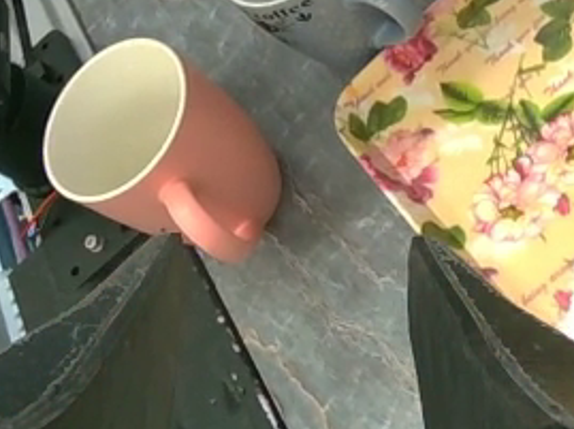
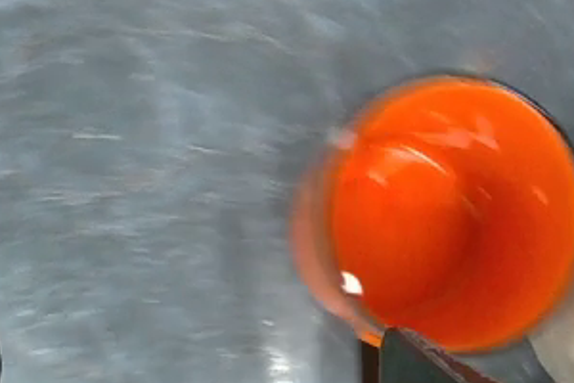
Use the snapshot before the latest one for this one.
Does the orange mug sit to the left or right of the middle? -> left
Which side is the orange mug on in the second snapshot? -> right
